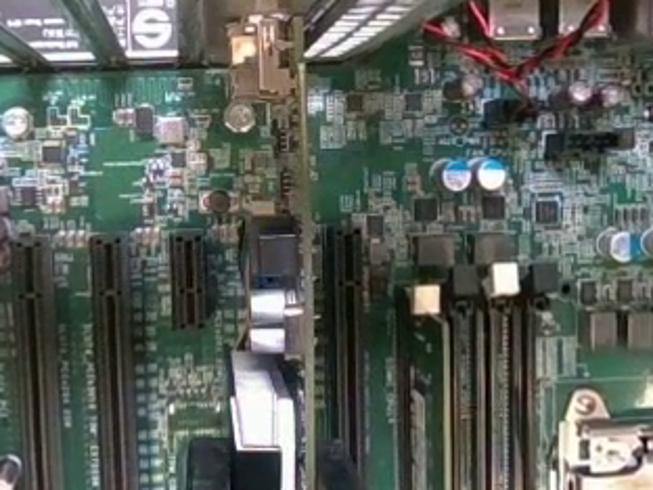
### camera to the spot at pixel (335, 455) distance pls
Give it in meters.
The spot at pixel (335, 455) sits about 0.154 m away.

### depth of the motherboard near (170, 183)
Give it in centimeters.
Looks like 21.3 cm.

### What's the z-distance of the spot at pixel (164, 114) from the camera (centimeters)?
The spot at pixel (164, 114) sits about 21.0 cm away.

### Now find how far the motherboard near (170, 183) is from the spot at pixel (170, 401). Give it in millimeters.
It's about 58 mm.

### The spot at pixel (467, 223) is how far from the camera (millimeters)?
About 227 mm.

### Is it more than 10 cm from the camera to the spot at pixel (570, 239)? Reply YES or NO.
YES.

